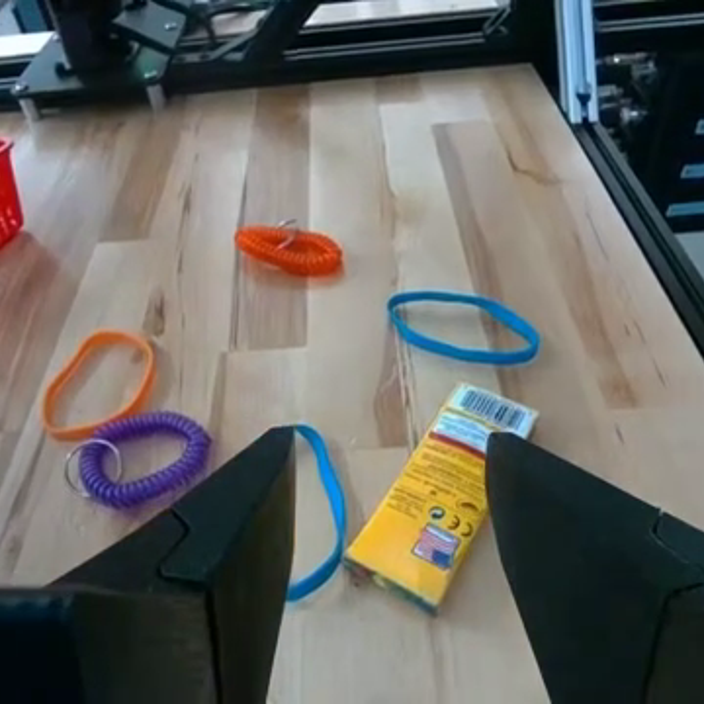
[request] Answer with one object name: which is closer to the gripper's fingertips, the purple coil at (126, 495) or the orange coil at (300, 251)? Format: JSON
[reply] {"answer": "purple coil"}
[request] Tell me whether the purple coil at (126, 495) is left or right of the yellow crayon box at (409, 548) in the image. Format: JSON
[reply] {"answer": "left"}
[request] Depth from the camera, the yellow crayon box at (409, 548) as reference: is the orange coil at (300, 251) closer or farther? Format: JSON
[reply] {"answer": "farther"}
